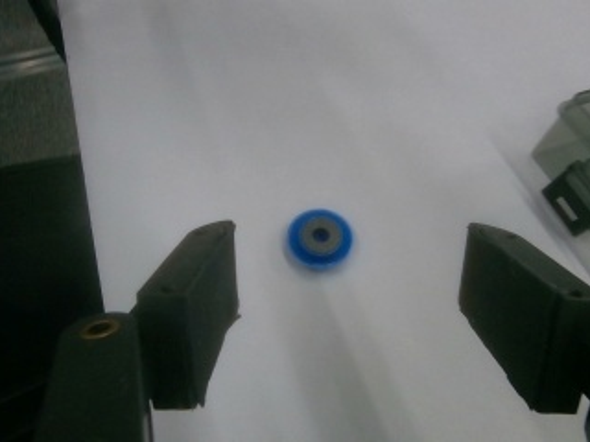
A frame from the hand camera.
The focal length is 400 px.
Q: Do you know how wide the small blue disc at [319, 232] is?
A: 2.9 cm.
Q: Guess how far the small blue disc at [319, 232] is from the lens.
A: 18.0 cm.
